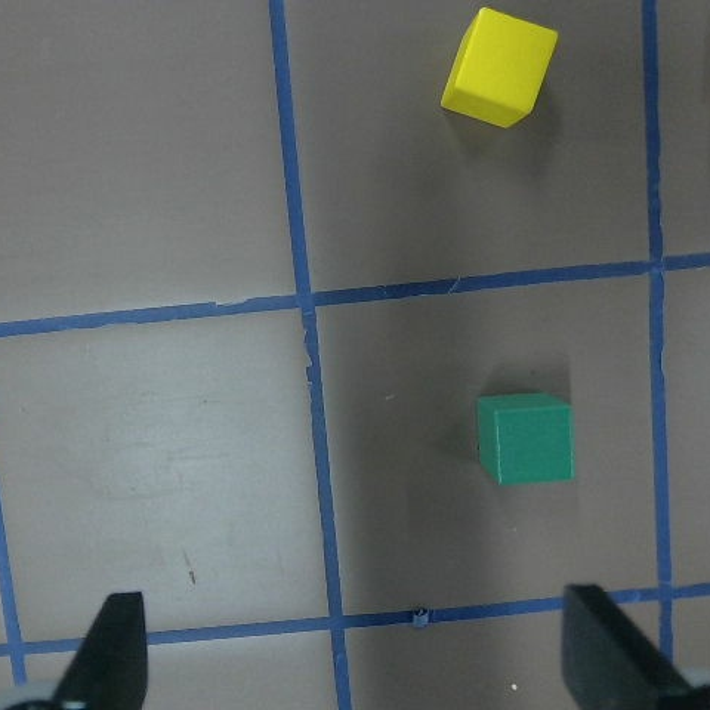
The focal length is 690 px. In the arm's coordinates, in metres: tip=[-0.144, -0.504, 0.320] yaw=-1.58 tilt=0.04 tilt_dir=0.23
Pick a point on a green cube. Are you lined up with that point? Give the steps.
Green cube: pixel (525, 429)
Spot straight below the gripper: (320, 402)
Gap right in the image: about 0.128 m
Gap up in the image: about -0.013 m
Image right, in the arm's axes = (cos(yaw), sin(yaw)) = (cos(-1.58), sin(-1.58)) = (-0.009, -1.000)
Image up, in the arm's axes = (-sin(yaw), cos(yaw)) = (1.000, -0.009)
Move = gap right * image right + gap up * image up = 0.128 * (-0.009, -1.000) + (-0.013) * (1.000, -0.009) = (-0.014, -0.128) m
Target = tip + move = (-0.144, -0.504) + (-0.014, -0.128) = (-0.158, -0.632) m
Distance to move = sqrt((-0.014)^2 + (-0.128)^2) = 0.129 m
Lined up (within 0.02 m)? 0.129 >= 0.02, so no
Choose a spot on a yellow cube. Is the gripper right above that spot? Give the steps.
Yellow cube: pixel (503, 58)
Spot straight below the gripper: (320, 402)
Gap right in the image: about 0.110 m
Gap up in the image: about 0.213 m
Image right, in the arm's axes = (cos(yaw), sin(yaw)) = (cos(-1.58), sin(-1.58)) = (-0.009, -1.000)
Image up, in the arm's axes = (-sin(yaw), cos(yaw)) = (1.000, -0.009)
Move = gap right * image right + gap up * image up = 0.110 * (-0.009, -1.000) + 0.213 * (1.000, -0.009) = (0.212, -0.112) m
Target = tip + move = (-0.144, -0.504) + (0.212, -0.112) = (0.068, -0.616) m
Distance to move = sqrt(0.212^2 + (-0.112)^2) = 0.240 m
Lined up (within 0.02 m)? 0.240 >= 0.02, so no
